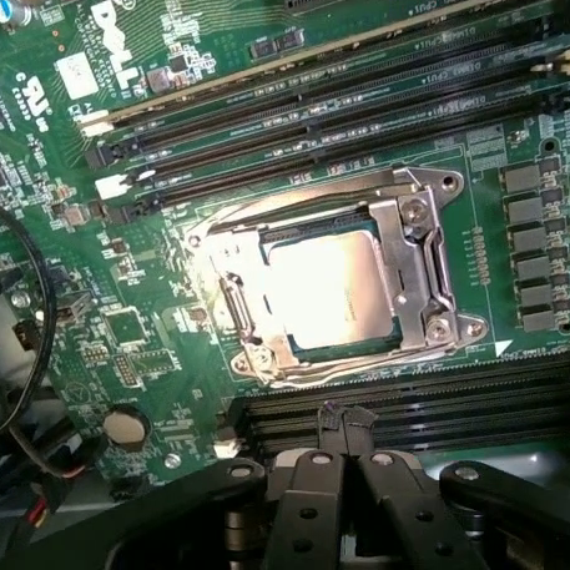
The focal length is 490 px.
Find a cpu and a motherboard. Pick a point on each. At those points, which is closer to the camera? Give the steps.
Cpu: pixel (329, 291), depth: about 17.7 cm
Motherboard: pixel (155, 333), depth: about 20.7 cm
Compare the depths: 17.7 < 20.7
Closer: cpu
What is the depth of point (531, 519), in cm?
8.4
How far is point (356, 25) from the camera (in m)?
0.149
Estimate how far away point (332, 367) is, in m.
0.199
